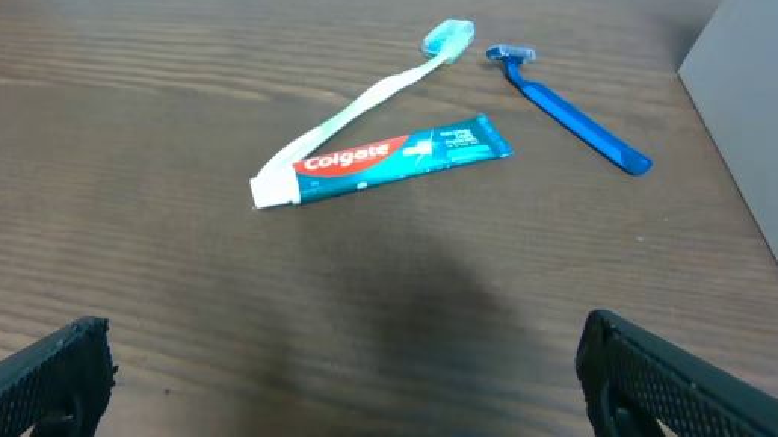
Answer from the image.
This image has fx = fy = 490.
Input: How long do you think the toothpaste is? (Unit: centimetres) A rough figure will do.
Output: 14 cm.
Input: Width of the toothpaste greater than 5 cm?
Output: Nope.
